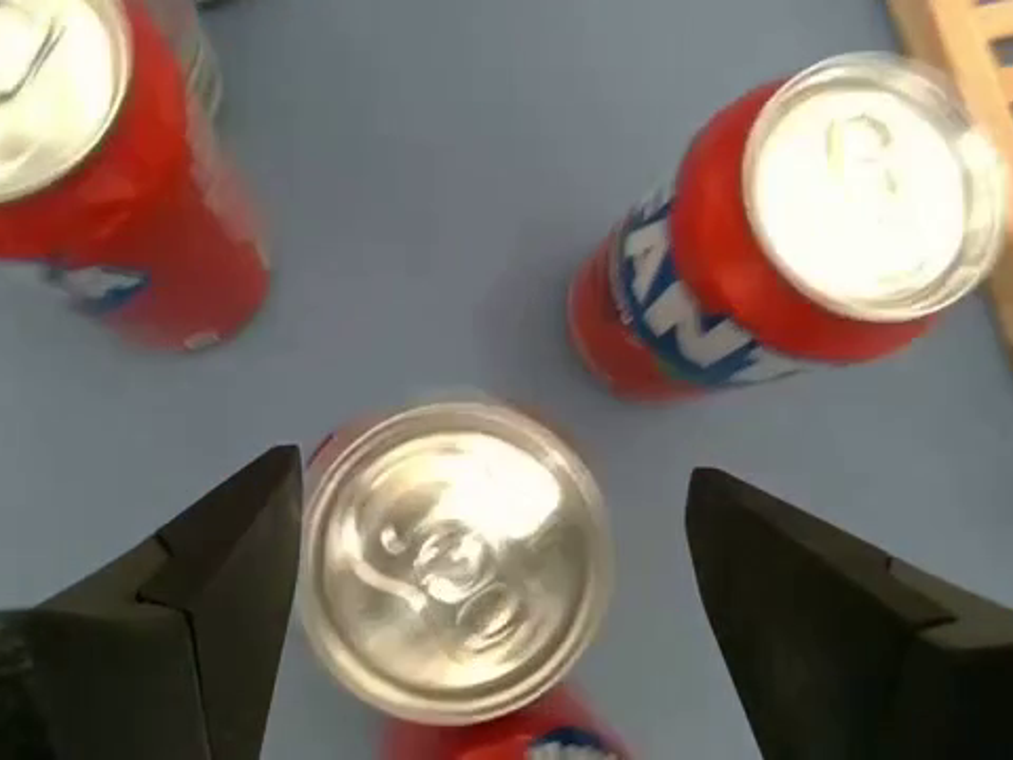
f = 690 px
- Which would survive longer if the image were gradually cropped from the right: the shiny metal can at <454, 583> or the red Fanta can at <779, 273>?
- the shiny metal can
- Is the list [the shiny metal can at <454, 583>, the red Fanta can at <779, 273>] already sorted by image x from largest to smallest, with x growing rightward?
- no
